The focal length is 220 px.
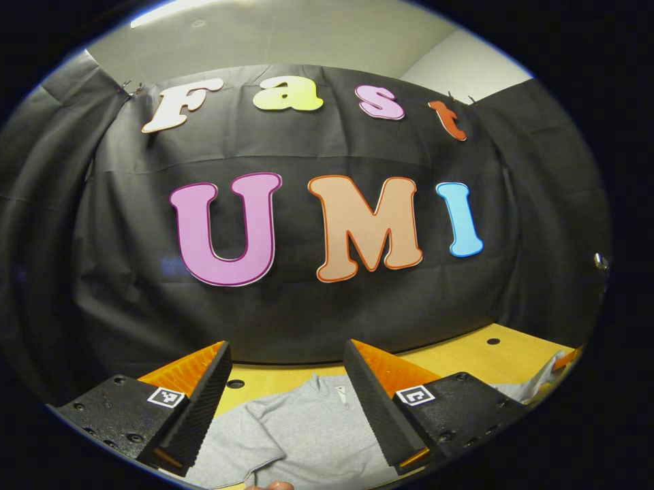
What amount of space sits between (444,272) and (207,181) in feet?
2.450

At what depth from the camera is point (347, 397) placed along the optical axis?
379 mm

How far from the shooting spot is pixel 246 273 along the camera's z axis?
0.518 metres

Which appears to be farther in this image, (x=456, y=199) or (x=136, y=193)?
(x=456, y=199)

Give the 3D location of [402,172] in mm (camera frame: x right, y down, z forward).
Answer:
(237, -246, 606)

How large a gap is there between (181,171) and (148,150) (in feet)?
0.574

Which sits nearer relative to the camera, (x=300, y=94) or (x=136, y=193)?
(x=136, y=193)

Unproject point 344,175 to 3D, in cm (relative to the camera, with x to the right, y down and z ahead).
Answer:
(5.3, -21.5, 57.0)

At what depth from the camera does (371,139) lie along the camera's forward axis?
593 mm

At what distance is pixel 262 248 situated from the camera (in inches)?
20.44

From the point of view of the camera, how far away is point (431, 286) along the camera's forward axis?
60.1cm

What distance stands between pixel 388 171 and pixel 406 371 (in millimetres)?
610

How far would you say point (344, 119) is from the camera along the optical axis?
0.583 meters

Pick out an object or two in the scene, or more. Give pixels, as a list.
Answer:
- garment (301, 429)

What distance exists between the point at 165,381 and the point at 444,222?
0.731 metres

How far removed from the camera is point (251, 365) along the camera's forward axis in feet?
1.807

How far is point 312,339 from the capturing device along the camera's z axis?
0.557m
